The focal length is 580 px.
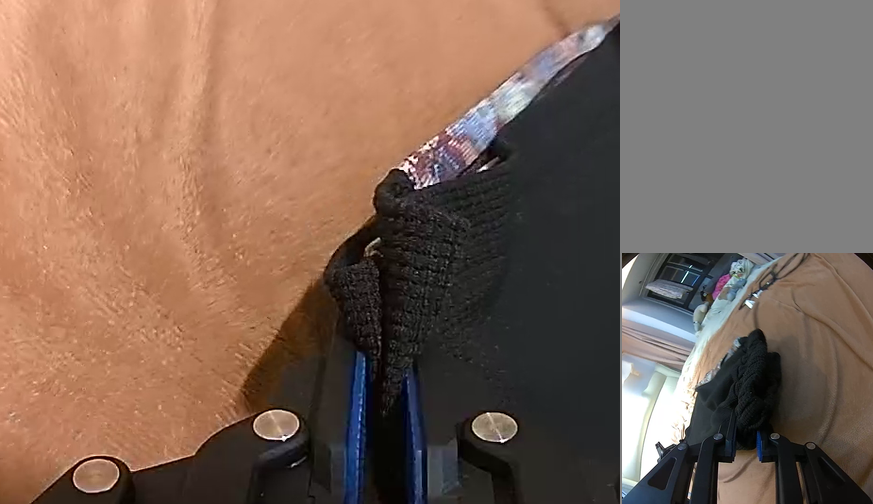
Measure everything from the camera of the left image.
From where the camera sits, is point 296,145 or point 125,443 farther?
point 296,145

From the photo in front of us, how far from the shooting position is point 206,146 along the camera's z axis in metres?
0.153

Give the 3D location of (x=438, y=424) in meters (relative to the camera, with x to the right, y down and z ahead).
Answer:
(0.018, 0.026, 0.083)

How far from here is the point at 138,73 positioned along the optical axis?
0.147 meters

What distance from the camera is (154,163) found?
5.70 inches

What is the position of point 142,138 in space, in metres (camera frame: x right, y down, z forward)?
(-0.044, -0.028, 0.145)

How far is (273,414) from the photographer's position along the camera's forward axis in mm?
87

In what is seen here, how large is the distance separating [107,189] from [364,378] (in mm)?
79

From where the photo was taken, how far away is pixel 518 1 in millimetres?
251

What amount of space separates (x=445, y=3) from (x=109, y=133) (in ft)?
0.490

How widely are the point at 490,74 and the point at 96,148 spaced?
159 mm

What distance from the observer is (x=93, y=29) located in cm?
14.3

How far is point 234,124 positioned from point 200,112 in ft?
0.035

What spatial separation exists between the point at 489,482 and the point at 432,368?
25mm

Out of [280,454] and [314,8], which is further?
[314,8]

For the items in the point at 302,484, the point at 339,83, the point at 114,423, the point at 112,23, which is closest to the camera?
the point at 302,484

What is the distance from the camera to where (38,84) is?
133mm

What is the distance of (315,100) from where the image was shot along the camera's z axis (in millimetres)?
174

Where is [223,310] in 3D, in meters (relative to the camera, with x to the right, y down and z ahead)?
(-0.022, 0.015, 0.145)

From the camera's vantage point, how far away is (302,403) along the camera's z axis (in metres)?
0.092

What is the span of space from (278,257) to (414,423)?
0.080 metres

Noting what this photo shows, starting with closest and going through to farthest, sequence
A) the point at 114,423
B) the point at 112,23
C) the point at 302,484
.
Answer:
the point at 302,484 → the point at 114,423 → the point at 112,23
